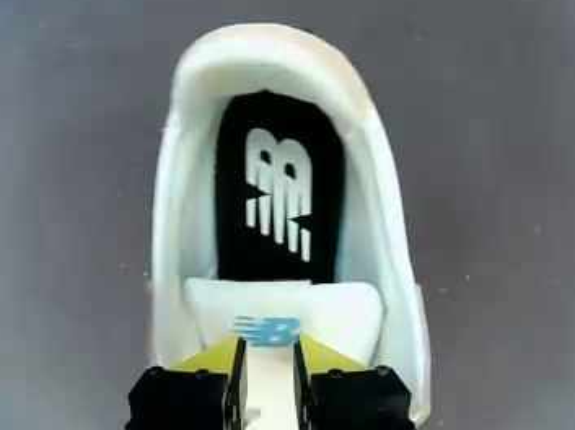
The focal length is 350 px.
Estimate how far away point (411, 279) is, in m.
0.108
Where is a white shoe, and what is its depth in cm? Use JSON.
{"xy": [279, 241], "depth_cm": 15.5}
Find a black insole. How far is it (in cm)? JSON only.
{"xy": [279, 147], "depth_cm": 15.0}
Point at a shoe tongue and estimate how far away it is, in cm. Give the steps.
Position in the image: (267, 311)
Edges: (282, 346), (283, 282)
Size in the image = √((283 − 282)² + (346 − 282)²) = 64 px
Real size ≈ 2.2 cm
Depth = focal length × real size / size in the image = 350 × 2.2 / 64 = 12.0 cm
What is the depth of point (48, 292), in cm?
22.1
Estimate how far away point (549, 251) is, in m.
0.179
